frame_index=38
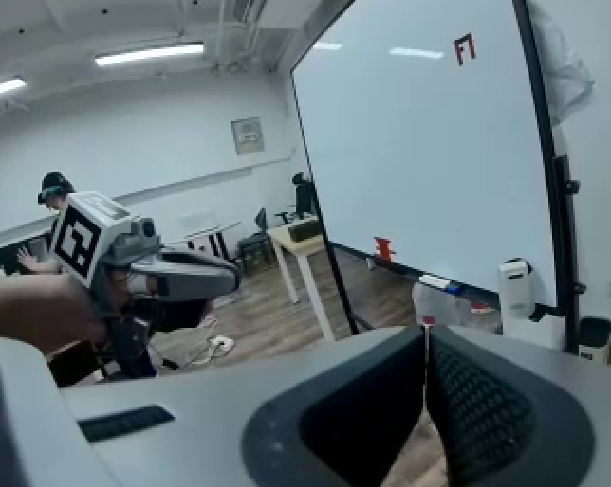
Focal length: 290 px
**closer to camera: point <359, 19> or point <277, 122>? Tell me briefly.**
Should be point <359, 19>.

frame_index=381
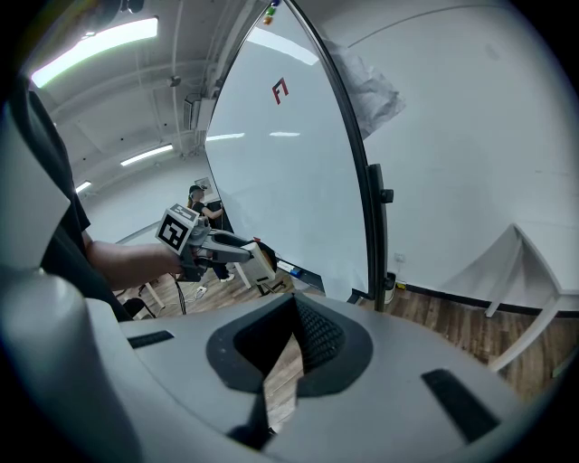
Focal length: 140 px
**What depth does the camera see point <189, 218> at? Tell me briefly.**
Roughly 0.23 meters.

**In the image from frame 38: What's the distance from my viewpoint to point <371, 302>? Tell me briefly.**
Depth: 2.60 meters.

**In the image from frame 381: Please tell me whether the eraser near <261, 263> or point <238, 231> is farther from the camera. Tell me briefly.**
Looks like point <238, 231>.

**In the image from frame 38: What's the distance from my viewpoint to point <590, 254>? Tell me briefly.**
Approximately 0.91 meters.

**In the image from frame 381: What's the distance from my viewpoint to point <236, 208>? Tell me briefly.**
0.87 meters from the camera.

